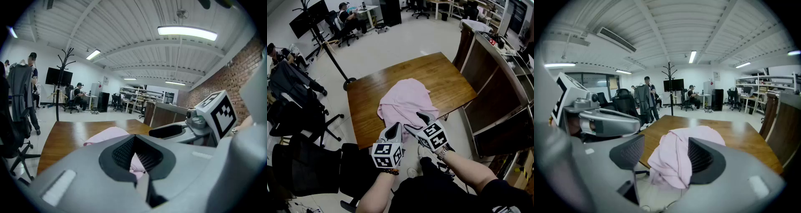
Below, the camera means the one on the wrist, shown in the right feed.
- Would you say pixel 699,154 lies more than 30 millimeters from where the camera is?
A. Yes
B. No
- A
